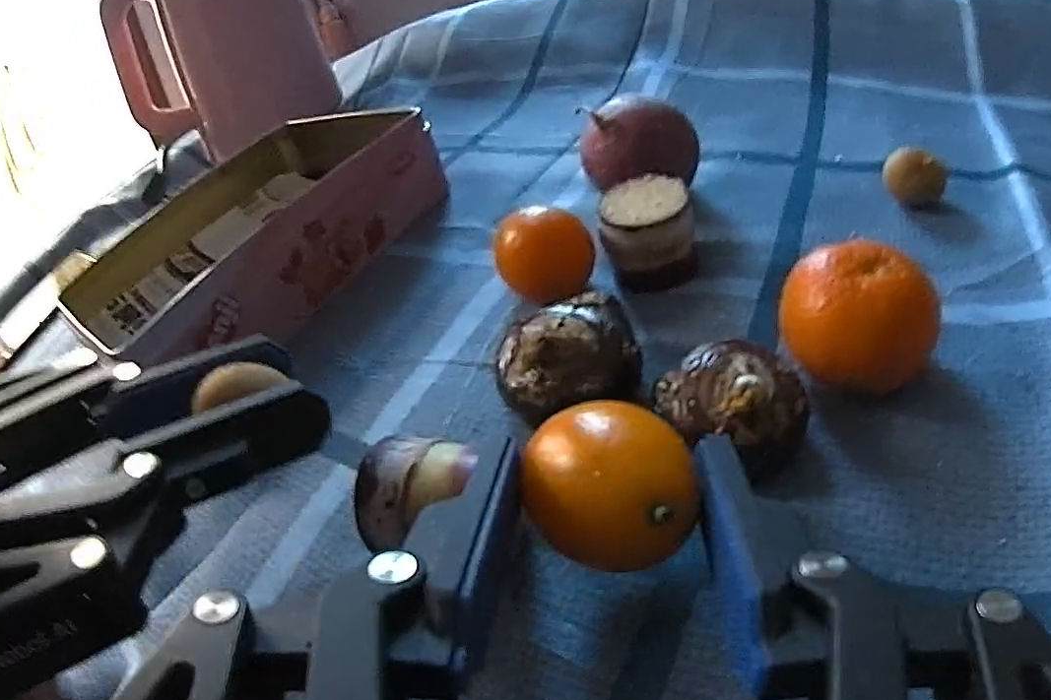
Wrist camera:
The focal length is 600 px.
To bring the camera into contact with one of the pink kettle or the smooth orange fruit at (607, 477), which needs more travel?
the pink kettle
If the pink kettle tows the smooth orange fruit at (607, 477) behind it, which way is the pair heading in the image, right or left?
left
If the smooth orange fruit at (607, 477) were nudged slightly to the right in the image, would the gap between it and the pink kettle in the photo shrink?
no
Is it correct to say that the smooth orange fruit at (607, 477) sits farther from the camera than the pink kettle?
no
If y counts upward from the bottom of the image, does min(y of the smooth orange fruit at (607, 477), y of the pink kettle) equal the y of the smooth orange fruit at (607, 477)?
yes
